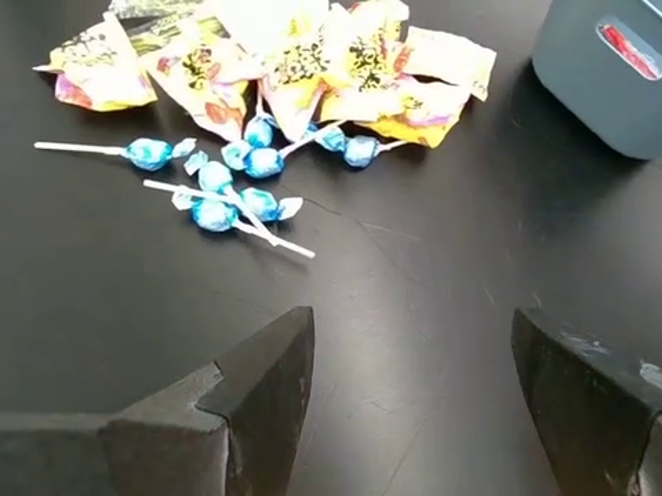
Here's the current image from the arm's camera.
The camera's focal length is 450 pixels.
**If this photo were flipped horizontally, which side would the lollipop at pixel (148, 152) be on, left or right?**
right

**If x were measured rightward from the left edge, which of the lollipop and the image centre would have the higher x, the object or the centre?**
the centre

